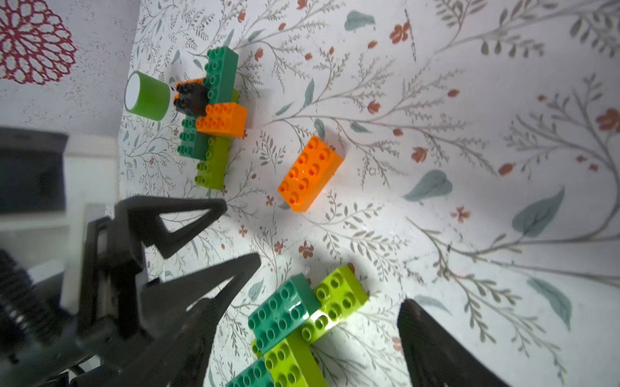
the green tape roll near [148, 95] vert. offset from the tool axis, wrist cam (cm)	up by 6.0
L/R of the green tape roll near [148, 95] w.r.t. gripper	left
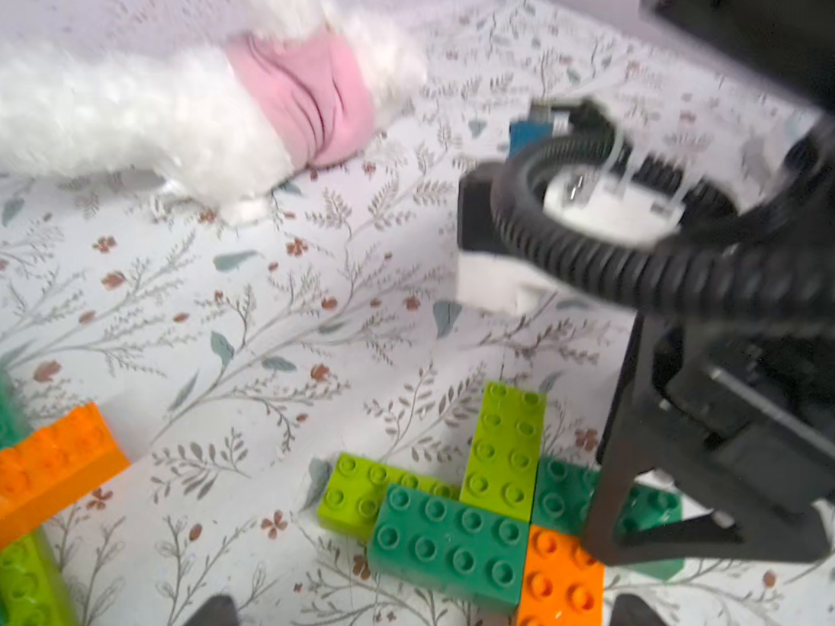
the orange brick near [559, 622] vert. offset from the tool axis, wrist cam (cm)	down by 10.1
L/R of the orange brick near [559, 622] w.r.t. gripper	right
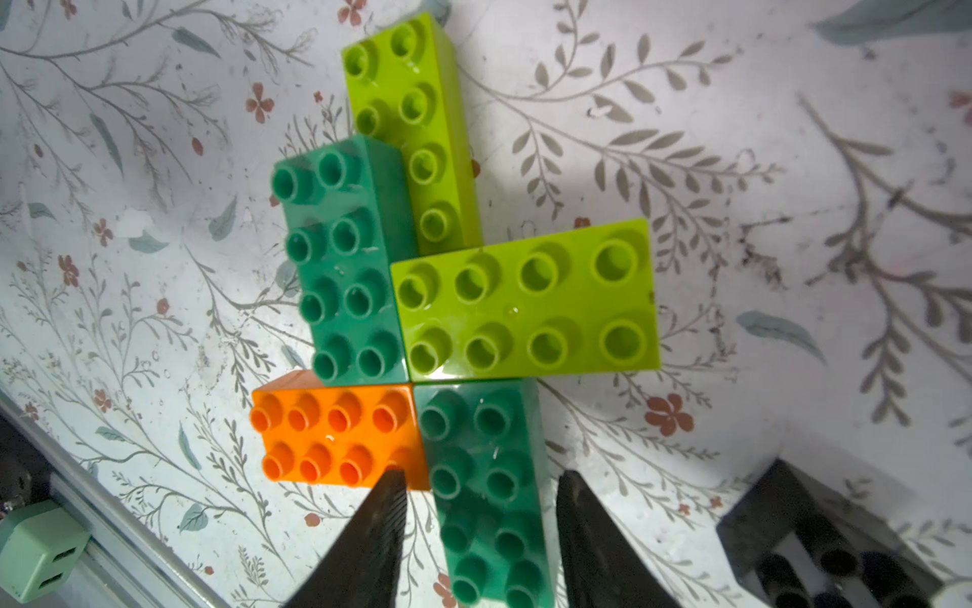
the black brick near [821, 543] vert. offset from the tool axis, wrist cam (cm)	down by 0.4
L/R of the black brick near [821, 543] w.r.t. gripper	right
